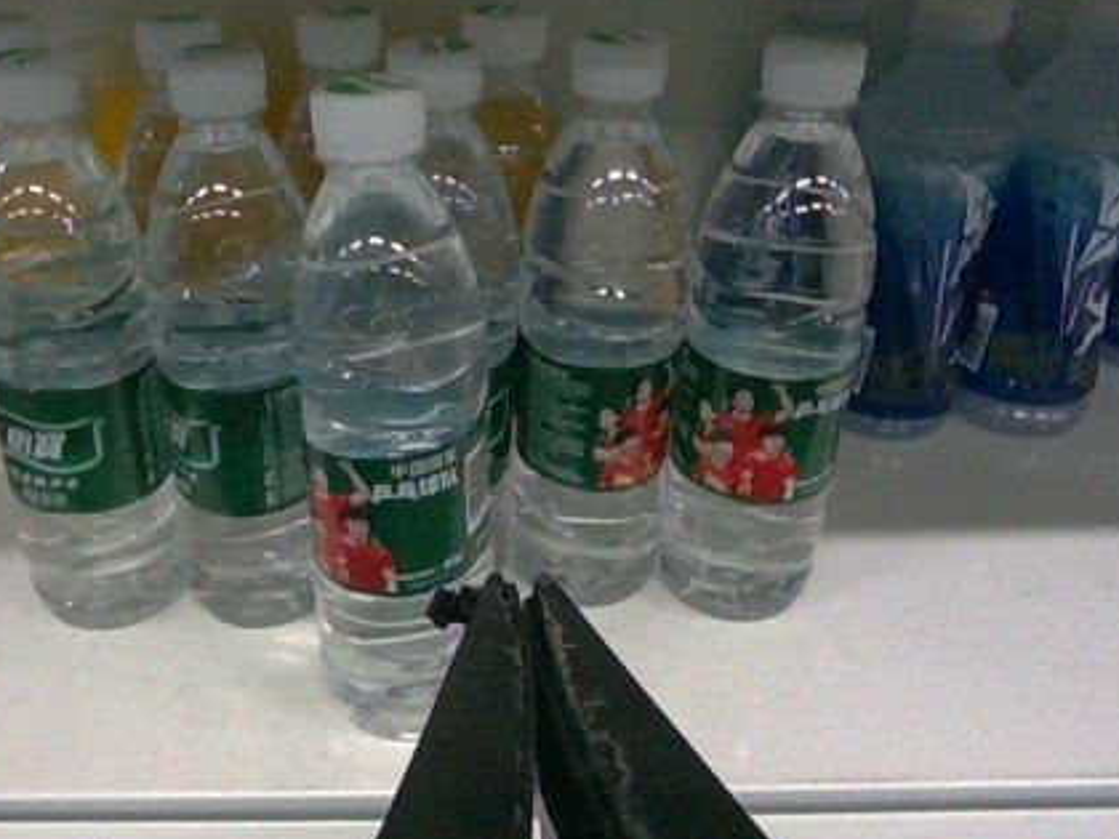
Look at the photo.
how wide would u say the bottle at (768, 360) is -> 5.9 centimeters or so.
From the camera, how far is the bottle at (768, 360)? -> Close to 37.1 centimeters.
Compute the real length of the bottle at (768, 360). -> close to 22.2 centimeters
